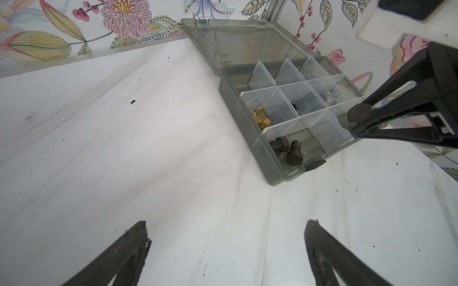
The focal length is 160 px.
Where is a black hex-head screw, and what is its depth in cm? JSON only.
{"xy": [294, 157], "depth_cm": 25.1}
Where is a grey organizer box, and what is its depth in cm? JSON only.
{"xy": [304, 81], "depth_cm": 29.4}
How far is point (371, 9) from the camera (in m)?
0.101
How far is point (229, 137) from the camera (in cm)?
26.4
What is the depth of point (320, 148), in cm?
30.3
